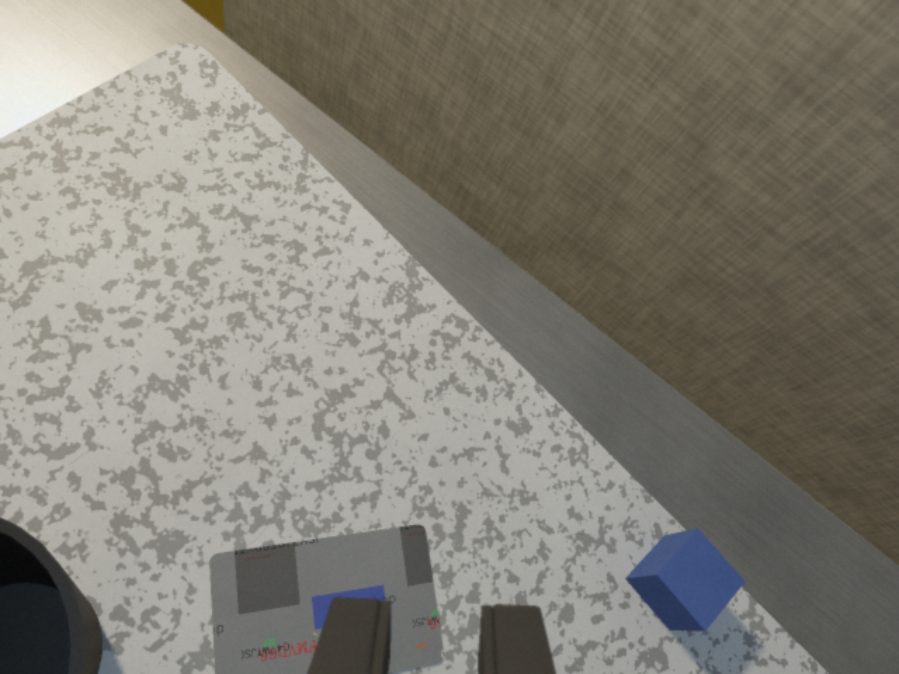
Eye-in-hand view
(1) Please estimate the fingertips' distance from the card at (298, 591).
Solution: 20.3 cm
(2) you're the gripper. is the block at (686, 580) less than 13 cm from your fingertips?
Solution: No
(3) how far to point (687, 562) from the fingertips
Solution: 22.9 cm
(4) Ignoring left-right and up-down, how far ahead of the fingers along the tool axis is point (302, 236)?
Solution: 25.4 cm
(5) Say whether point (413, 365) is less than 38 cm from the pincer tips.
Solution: Yes
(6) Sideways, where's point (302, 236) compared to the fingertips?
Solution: Left by 7.1 cm
